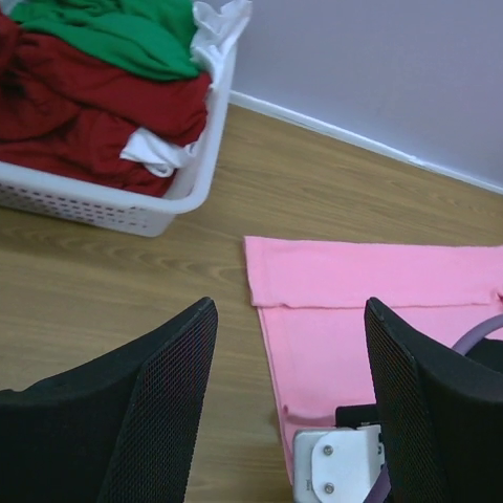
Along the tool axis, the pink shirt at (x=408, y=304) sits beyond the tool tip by 22.1 cm.
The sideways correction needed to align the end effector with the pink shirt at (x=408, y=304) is 14.4 cm right.
